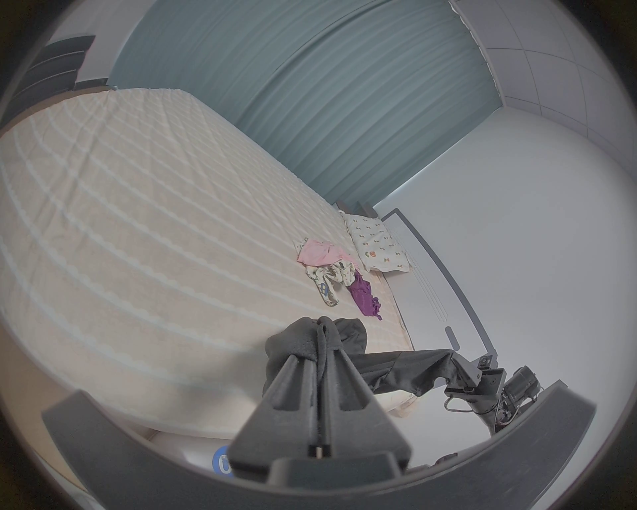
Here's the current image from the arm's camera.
Operator: Can you estimate how far the spot at pixel [291, 128] is from the spot at pixel [384, 119]? (in inches) Return JSON.
Robot: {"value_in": 33.8}
Operator: At what distance from the camera does the spot at pixel [310, 102] appear? (in inches) Return JSON.
Robot: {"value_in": 45.5}
Operator: The spot at pixel [255, 380] or the spot at pixel [291, 128], farther from camera? Return JSON.
Robot: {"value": "spot at pixel [291, 128]"}
